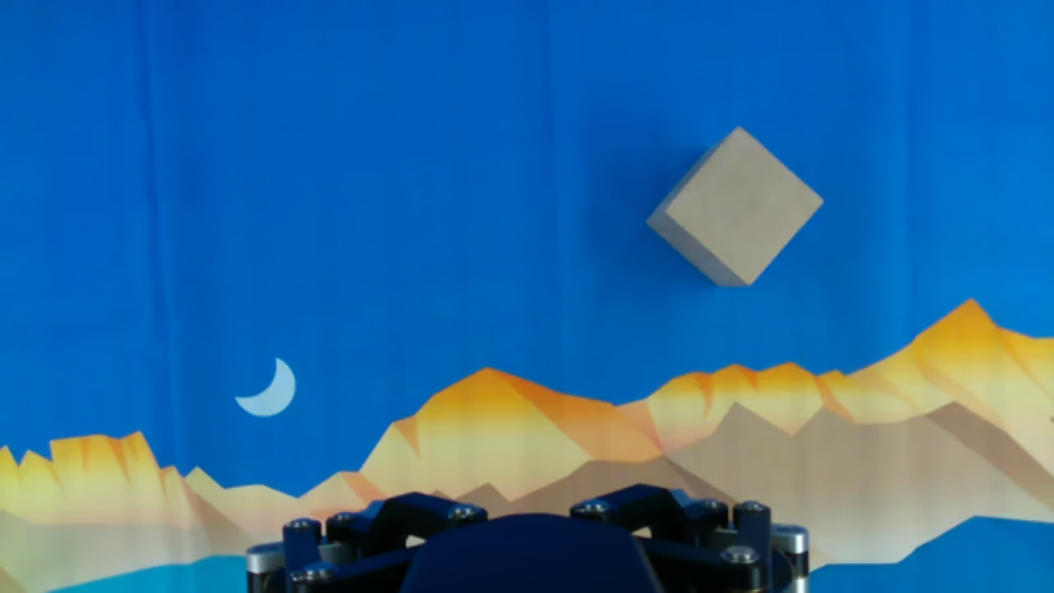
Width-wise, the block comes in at 2.4 in.
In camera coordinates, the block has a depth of 15.2 in.
